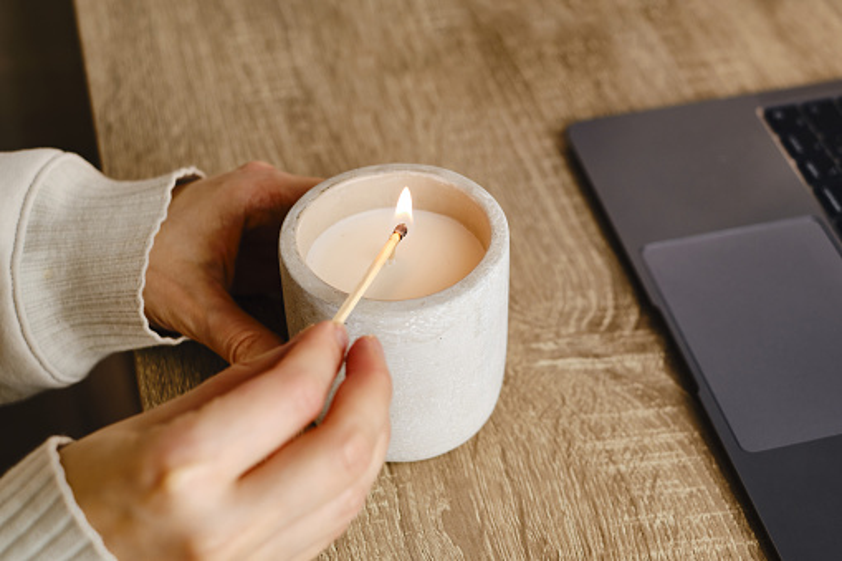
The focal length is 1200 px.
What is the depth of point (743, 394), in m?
0.46
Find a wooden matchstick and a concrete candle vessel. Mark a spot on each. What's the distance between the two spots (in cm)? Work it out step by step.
Wooden matchstick: at (371, 273), depth ≈ 38.1 cm
Concrete candle vessel: at (425, 326), depth ≈ 38.6 cm
Difference in the image plane ≈ 2.4 cm
Depth difference = 38.6 - 38.1 = 0.5 cm
Total distance = √(difference in the image plane² + depth difference²) = √(2.4² + 0.5²) = 2.5 cm
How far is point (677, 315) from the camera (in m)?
0.49
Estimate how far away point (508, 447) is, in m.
0.46
